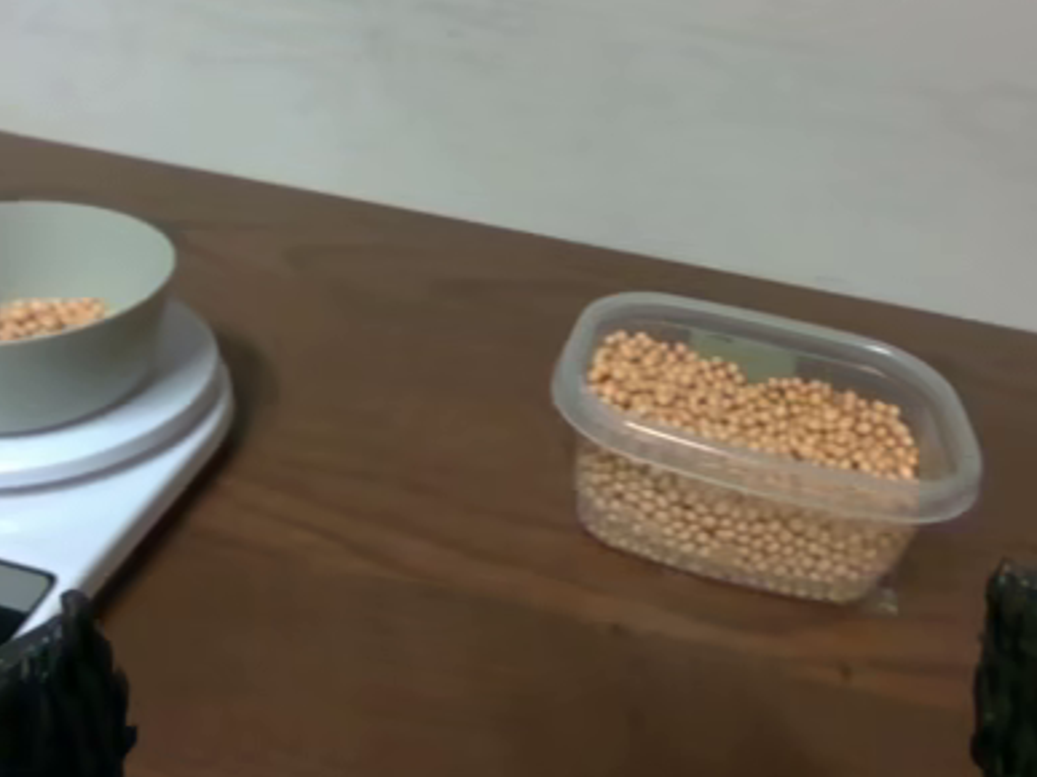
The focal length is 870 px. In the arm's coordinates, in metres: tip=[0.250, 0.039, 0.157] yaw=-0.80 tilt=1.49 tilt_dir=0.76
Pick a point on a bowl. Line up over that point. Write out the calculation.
Bowl: at (6, 250)
Where the gripper would land: below the image
Error right in the image ≈ -0.211 m
Error up in the image ≈ 0.274 m
Image right, in the arm's axes = (cos(yaw), sin(yaw)) = (cos(-0.80), sin(-0.80)) = (0.697, -0.717)
Image up, in the arm's axes = (-sin(yaw), cos(yaw)) = (0.717, 0.697)
Move = error right · image right + error up · image up = -0.211 · (0.697, -0.717) + 0.274 · (0.717, 0.697) = (0.049, 0.342) m
Goal = tip + move = (0.250, 0.039) + (0.049, 0.342) = (0.299, 0.381) m
Distance to move = √(0.049² + 0.342²) = 0.345 m
Already lined up (within 0.02 m)? 0.345 ≥ 0.02, so no
